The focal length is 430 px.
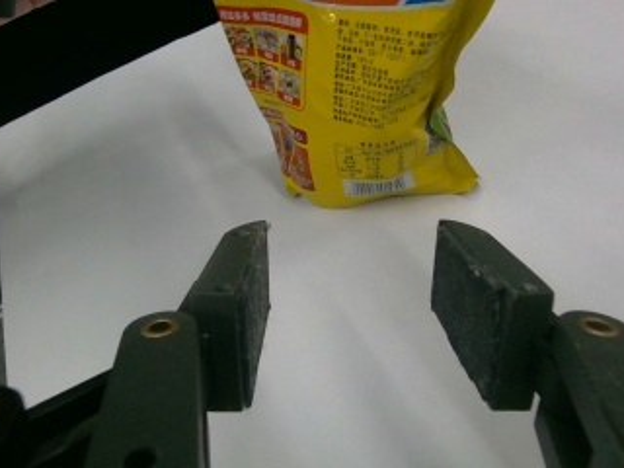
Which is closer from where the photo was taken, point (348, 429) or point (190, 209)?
point (348, 429)

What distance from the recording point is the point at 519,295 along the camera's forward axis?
6.9cm

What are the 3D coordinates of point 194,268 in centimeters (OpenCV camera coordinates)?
(-6.1, 1.8, 22.0)

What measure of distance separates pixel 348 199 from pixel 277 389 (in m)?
0.093

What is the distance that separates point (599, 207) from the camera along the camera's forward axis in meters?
0.184

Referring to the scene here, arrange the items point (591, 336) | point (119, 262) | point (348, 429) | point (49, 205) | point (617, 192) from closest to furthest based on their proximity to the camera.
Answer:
point (591, 336), point (348, 429), point (617, 192), point (119, 262), point (49, 205)

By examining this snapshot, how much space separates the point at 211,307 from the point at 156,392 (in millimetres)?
19

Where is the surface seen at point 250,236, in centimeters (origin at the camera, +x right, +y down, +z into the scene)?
(-1.4, 0.1, 9.6)

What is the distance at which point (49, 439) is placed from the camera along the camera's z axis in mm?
62

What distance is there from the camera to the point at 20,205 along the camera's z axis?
29.0 centimetres

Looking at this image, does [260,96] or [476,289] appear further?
[260,96]

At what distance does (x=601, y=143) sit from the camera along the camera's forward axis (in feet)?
0.674

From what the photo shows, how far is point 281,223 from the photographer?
0.223 metres

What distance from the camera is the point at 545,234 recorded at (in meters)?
0.183

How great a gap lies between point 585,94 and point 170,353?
25.5 cm

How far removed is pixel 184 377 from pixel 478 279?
0.178 feet

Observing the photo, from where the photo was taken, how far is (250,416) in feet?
0.547

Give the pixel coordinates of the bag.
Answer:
[355, 88]
